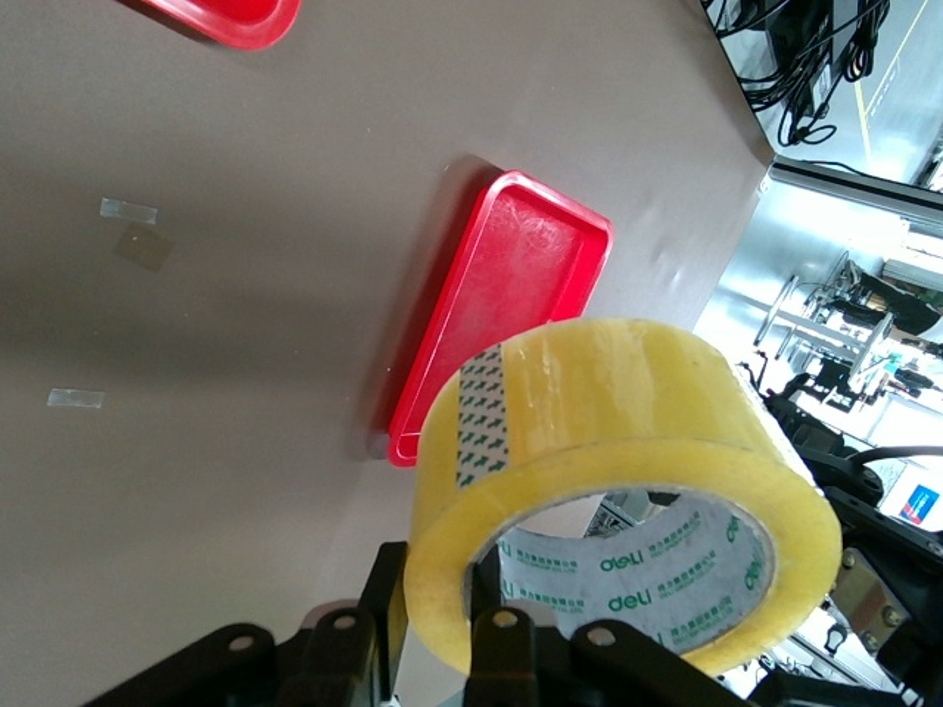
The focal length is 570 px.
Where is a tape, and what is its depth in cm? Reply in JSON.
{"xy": [581, 408], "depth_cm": 12.4}
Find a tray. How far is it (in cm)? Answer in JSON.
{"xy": [532, 254], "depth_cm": 68.0}
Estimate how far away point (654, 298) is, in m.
1.006
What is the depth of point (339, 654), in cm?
10.7
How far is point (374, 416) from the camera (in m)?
0.615
